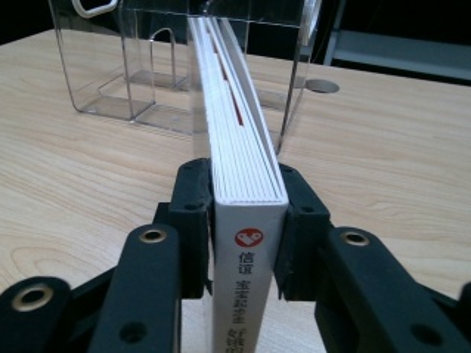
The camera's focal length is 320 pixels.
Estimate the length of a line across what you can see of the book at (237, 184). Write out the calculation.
True size ≈ 1.8 cm
Edges: (213, 186), (282, 181)
Size in the image = √((282 − 213)² + (186 − 181)²) = 69 px
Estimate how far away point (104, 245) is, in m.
0.221
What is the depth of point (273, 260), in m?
0.086
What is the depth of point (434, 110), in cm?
38.9
